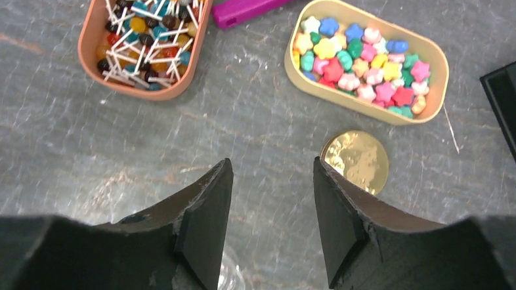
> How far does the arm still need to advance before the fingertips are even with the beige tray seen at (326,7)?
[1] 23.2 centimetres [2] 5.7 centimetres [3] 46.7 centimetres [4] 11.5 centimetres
[1] 23.2 centimetres
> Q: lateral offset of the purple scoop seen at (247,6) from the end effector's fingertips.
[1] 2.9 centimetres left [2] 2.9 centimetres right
[1] 2.9 centimetres left
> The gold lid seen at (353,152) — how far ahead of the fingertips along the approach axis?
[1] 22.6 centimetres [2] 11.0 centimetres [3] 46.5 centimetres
[2] 11.0 centimetres
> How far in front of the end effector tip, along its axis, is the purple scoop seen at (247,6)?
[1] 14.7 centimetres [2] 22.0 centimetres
[2] 22.0 centimetres
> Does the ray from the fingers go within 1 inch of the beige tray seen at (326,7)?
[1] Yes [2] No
[2] No
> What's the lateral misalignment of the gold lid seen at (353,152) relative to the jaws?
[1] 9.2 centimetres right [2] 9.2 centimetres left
[1] 9.2 centimetres right
